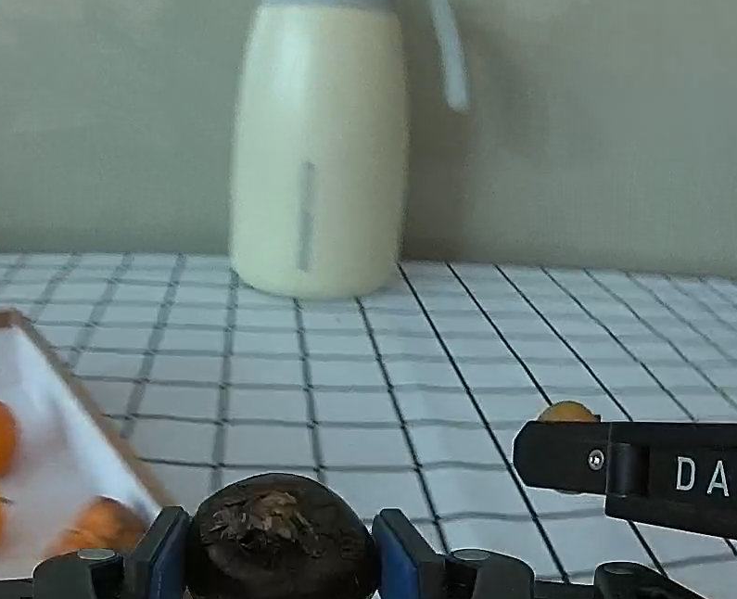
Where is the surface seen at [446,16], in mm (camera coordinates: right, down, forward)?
(61, -209, 479)

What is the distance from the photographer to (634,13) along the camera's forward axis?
610 mm

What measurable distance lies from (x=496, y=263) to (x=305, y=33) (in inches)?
12.40

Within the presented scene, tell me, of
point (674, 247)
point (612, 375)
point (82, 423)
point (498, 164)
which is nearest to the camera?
point (82, 423)

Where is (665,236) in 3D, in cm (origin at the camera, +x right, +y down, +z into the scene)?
(32.0, -7.1, 69.2)

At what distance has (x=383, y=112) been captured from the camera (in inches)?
19.38

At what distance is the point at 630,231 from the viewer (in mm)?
685

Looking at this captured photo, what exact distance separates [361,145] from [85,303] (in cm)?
23.0

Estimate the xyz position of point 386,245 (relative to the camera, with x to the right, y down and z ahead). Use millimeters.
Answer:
(14, -42, 535)

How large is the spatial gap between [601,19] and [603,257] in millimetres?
242

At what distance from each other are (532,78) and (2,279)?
0.506 m

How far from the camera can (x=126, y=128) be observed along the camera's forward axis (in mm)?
581

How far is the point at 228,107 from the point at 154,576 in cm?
54.2

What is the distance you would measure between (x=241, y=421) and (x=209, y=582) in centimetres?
23.4

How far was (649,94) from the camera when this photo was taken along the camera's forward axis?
64.0cm

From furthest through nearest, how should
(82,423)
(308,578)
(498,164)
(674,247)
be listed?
(674,247), (498,164), (82,423), (308,578)

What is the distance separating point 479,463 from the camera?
33.5cm

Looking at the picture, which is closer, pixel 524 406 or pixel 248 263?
pixel 524 406

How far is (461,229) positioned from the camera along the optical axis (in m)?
0.656

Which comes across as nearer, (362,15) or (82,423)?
(82,423)

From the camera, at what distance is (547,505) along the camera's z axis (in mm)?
304

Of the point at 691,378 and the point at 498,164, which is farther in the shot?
the point at 498,164

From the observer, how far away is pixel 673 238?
694mm
